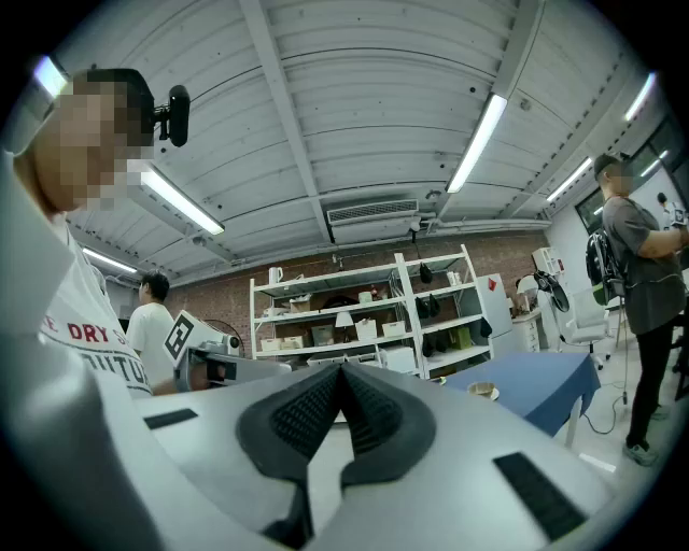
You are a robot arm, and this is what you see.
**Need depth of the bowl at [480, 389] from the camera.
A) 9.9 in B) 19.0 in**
B

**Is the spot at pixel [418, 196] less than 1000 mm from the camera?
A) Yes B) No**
B

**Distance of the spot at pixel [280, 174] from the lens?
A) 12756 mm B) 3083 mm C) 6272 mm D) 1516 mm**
D

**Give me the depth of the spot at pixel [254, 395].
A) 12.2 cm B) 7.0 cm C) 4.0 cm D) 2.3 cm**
B

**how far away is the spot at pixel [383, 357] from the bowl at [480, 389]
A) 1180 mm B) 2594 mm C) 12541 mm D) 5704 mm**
A

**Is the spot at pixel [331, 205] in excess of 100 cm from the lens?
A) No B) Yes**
B

